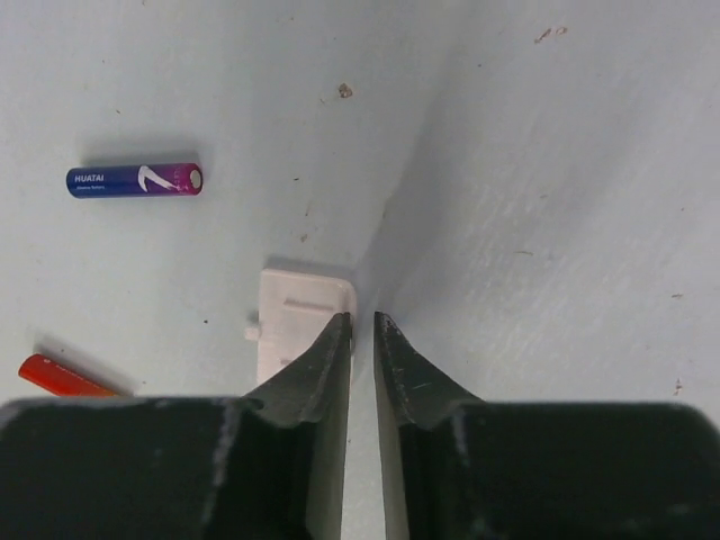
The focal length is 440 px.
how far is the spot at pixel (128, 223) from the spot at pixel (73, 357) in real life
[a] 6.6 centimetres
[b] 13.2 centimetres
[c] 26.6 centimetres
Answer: a
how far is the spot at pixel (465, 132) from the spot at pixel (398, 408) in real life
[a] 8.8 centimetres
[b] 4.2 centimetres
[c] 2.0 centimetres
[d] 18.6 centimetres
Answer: a
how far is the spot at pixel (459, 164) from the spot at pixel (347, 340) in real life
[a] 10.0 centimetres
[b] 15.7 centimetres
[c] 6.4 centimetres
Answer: c
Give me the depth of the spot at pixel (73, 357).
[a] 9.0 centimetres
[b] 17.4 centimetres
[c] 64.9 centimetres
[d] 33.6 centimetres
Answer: b
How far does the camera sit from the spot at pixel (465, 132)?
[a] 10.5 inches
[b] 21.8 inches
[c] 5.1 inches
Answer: c
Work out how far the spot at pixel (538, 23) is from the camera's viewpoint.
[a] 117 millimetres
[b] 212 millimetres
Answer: a
